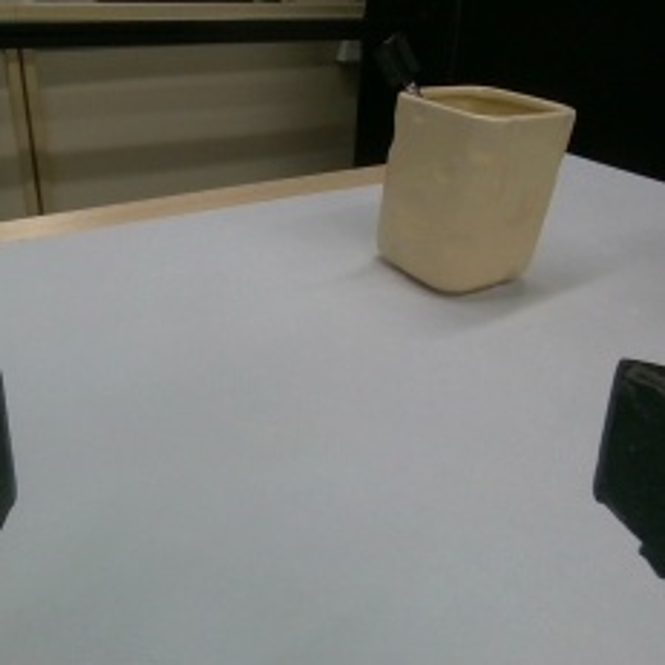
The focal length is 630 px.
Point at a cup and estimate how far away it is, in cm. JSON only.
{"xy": [482, 136], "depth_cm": 33.4}
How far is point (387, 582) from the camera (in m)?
0.21
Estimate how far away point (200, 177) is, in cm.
171.7
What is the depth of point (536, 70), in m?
1.17
